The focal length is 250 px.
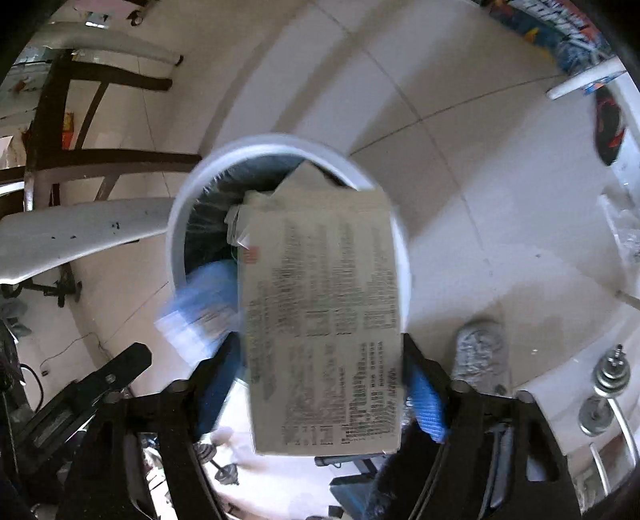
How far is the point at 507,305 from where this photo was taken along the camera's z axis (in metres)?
0.351

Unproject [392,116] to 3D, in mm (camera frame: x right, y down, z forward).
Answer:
(127, -265, 352)

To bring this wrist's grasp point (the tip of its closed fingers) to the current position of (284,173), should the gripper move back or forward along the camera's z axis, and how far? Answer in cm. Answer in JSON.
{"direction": "forward", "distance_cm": 9.6}

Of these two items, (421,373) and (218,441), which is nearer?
(421,373)

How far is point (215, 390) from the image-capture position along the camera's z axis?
7.4 cm

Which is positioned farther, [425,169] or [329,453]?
[425,169]

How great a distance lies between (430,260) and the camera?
388 millimetres

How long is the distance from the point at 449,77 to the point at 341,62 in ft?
0.680

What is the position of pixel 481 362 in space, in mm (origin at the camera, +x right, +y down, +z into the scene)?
(276, 158, 330)

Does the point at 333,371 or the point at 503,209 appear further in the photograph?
the point at 503,209

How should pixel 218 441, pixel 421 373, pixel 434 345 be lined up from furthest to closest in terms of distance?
pixel 218 441 → pixel 434 345 → pixel 421 373

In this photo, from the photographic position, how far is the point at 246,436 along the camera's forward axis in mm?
672

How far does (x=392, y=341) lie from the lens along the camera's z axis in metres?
0.101

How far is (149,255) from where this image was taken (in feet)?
2.065

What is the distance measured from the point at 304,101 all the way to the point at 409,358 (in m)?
0.473

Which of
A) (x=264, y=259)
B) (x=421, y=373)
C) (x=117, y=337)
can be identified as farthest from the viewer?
(x=117, y=337)

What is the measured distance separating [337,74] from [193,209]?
0.376m

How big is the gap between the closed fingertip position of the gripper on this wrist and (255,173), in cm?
16.9

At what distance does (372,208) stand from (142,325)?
96.1 centimetres

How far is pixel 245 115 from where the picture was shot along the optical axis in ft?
1.431

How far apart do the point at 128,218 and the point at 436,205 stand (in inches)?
18.05

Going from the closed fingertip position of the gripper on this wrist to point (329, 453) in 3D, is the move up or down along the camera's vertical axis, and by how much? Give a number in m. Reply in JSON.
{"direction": "down", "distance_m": 0.050}

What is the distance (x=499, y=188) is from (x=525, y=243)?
10.8 cm

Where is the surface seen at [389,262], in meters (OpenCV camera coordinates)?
(0.031, -0.003, 0.106)

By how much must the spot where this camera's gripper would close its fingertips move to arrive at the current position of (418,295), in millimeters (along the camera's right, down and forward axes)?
(173, 8, 277)

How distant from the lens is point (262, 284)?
0.345ft

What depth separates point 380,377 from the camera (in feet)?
0.322
